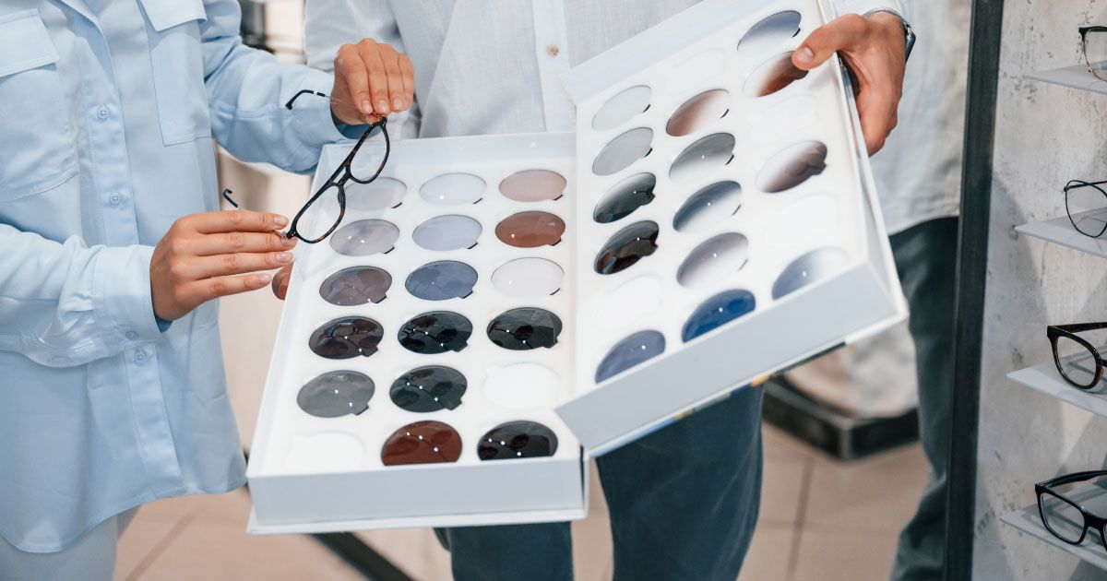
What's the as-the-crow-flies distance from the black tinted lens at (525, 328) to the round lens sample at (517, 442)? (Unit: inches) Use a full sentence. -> The estimated distance from the round lens sample at (517, 442) to the black tinted lens at (525, 328) is 5.1 inches.
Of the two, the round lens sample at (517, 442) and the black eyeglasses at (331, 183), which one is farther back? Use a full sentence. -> Between the round lens sample at (517, 442) and the black eyeglasses at (331, 183), the one lying at greater depth is the black eyeglasses.
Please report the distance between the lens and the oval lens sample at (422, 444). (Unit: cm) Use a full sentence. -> Measured from the camera, the oval lens sample at (422, 444) is 125.0 centimetres away.
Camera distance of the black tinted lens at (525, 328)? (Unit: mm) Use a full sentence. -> The distance from the camera to the black tinted lens at (525, 328) is 1346 millimetres.
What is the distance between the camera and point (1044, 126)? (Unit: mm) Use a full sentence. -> Point (1044, 126) is at a depth of 1662 millimetres.
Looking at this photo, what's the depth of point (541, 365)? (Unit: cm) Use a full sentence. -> The camera is separated from point (541, 365) by 131.4 centimetres.
